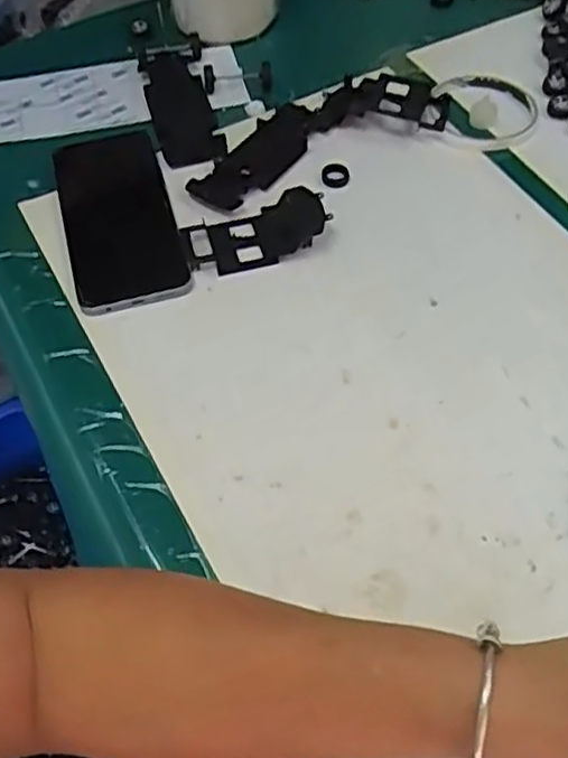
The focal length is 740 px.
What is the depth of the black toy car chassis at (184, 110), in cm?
57.2
